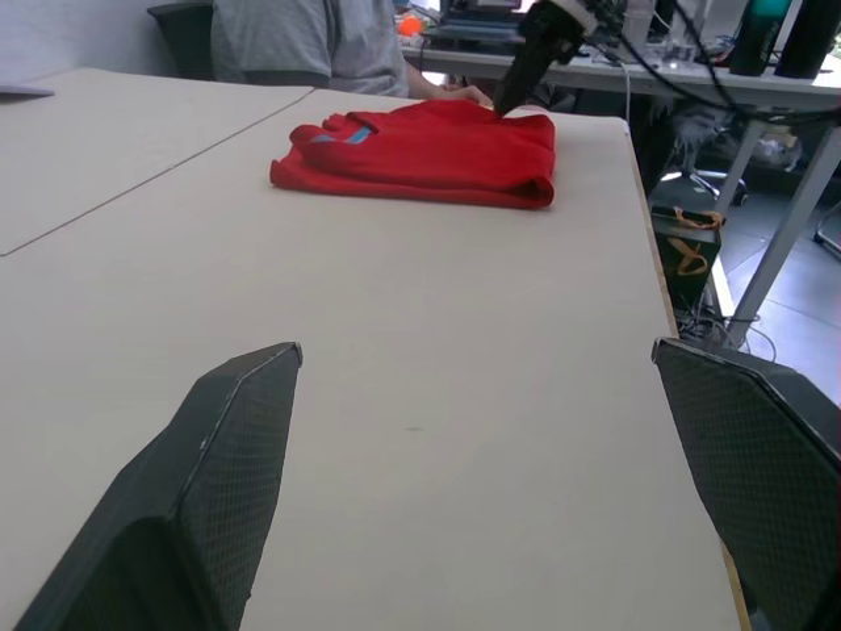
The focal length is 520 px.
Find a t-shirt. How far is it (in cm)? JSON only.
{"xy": [337, 45], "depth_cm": 86.0}
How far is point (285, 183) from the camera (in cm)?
40.9
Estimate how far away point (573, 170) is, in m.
0.471
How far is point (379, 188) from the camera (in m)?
0.402
